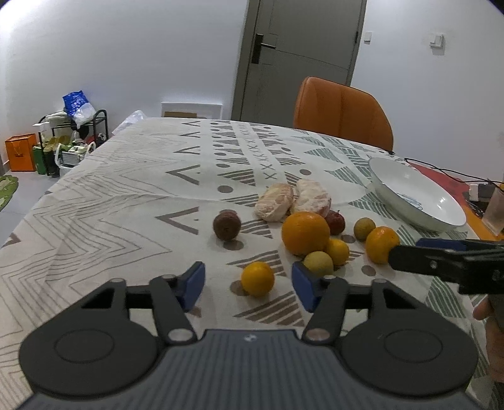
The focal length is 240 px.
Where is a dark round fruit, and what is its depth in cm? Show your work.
Position in the image: (227, 225)
Edges: (226, 209), (226, 241)
Span in the image = 241 − 209 = 32 px
True span ≈ 2.9 cm
Distance = focal length × true span / span in the image = 240 × 2.9 / 32 = 21.8 cm
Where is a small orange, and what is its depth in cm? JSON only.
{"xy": [257, 278], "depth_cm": 16.0}
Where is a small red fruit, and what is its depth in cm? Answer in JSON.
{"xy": [335, 221], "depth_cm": 23.7}
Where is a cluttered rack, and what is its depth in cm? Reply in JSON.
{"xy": [72, 142], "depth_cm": 129.5}
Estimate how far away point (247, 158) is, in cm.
35.4
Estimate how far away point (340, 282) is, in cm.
9.5
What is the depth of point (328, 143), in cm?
50.8
